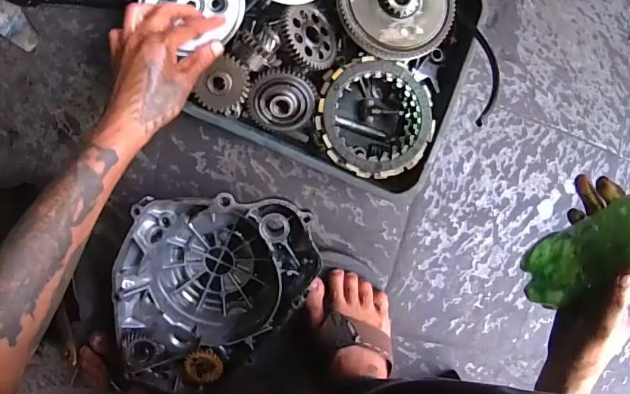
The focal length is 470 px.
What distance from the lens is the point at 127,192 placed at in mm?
516

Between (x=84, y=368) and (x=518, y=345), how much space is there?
1.867 feet

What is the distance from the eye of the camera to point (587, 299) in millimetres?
283

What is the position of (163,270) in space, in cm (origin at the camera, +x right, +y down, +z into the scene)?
(-17.1, 8.4, 50.9)

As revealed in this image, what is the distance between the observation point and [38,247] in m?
0.29

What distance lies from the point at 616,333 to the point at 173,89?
1.275ft

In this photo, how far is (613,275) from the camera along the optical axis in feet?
0.85

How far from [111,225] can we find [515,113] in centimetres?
51.1

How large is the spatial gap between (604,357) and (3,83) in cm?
69.0

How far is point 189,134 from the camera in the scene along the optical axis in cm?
51.7

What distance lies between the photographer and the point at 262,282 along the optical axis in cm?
51.8

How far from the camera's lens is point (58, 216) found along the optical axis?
30.7cm

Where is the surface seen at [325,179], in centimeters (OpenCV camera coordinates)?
(1.2, -2.0, 53.6)

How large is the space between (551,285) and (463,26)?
31.7cm

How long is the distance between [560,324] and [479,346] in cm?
27.3

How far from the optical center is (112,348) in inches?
19.91

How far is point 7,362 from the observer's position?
0.855 feet

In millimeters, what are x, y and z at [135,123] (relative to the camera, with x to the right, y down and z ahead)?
(-140, -58, 347)
